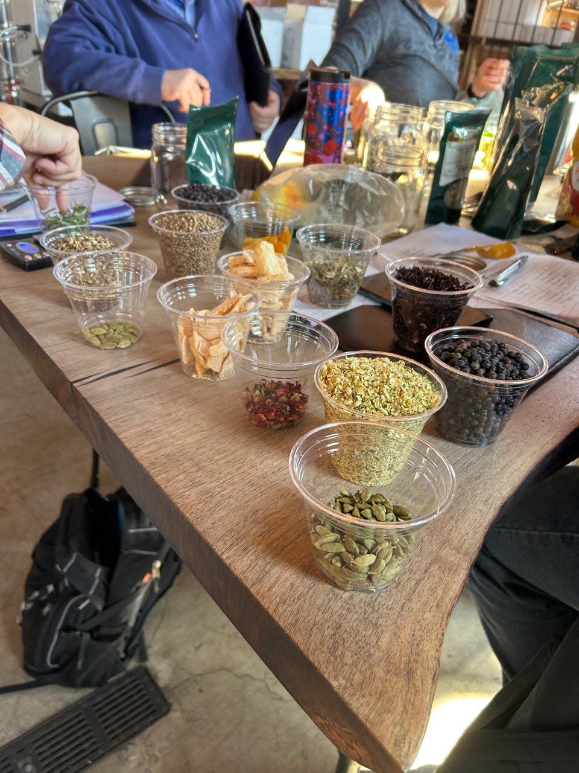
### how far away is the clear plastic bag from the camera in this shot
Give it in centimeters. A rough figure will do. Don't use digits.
ninety-four centimetres

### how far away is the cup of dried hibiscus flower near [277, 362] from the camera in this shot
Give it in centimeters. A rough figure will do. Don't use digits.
sixty-eight centimetres

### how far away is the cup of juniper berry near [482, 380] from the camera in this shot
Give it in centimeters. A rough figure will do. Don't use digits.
sixty centimetres

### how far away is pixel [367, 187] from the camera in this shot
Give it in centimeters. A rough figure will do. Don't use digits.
ninety-four centimetres

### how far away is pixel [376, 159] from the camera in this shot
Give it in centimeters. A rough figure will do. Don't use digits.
one hundred centimetres

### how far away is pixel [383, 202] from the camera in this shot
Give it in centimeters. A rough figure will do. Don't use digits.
ninety-four centimetres

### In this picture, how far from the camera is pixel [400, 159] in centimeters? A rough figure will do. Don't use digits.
ninety-seven centimetres

